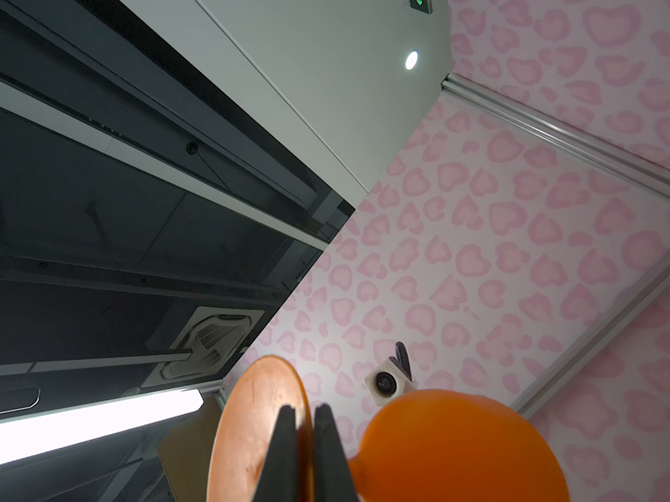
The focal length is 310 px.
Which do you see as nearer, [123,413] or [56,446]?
[56,446]

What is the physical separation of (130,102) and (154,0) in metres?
1.024

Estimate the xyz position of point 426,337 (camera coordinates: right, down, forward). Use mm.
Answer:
(210, 190, 763)

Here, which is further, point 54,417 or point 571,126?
point 571,126

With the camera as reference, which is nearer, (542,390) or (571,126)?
(542,390)

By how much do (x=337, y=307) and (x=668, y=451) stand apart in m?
0.638

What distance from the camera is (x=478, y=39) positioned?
0.666 metres

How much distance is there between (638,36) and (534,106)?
0.243 metres

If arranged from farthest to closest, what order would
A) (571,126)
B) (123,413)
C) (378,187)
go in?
(378,187) > (571,126) > (123,413)

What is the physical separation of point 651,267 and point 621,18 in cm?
40.8

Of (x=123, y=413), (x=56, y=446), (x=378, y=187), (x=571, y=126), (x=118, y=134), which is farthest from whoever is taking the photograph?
(x=118, y=134)

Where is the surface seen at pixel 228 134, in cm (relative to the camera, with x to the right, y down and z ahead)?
(-80.9, -82.0, 225.3)

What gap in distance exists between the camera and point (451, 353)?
2.418 feet

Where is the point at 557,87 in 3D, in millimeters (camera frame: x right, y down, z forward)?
(413, -289, 634)

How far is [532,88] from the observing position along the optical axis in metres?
0.678

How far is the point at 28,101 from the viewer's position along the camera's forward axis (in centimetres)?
102.3

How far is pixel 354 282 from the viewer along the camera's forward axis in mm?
859

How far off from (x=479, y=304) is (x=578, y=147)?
1.161ft

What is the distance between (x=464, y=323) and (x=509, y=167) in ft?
1.129

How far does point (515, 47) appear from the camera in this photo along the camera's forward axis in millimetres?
624

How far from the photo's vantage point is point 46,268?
1.653 metres

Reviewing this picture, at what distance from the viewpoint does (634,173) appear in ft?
2.105

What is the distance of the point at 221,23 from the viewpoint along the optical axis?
1.368 meters
